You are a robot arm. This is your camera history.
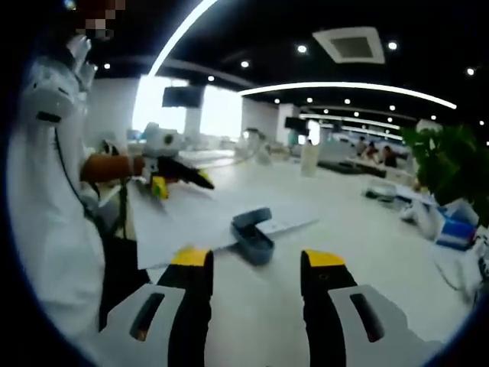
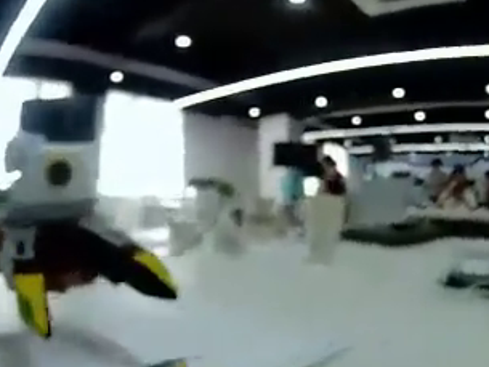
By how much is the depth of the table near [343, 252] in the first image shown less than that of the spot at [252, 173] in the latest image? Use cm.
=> 647.2
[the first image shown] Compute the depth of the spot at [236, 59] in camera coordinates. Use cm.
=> 328.1
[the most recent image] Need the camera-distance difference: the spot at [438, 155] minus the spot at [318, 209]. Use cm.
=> 448.1
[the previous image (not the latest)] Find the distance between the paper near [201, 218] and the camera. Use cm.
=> 23.4
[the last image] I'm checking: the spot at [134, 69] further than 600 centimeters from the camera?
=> No
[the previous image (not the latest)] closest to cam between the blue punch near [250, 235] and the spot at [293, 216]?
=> blue punch near [250, 235]
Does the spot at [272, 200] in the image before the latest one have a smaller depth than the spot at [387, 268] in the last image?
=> Yes
